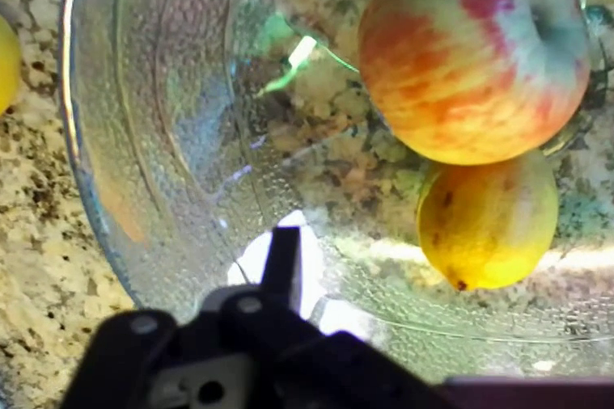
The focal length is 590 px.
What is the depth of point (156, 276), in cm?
22.5
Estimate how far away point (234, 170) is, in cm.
25.4
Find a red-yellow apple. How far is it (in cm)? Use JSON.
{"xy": [477, 46], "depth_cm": 17.6}
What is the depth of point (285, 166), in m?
0.30
